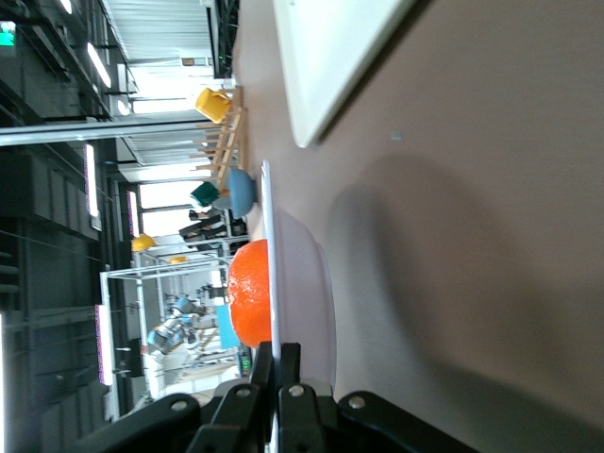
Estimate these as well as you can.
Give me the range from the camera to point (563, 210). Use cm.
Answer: approx. 11.7 cm
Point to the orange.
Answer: (250, 293)
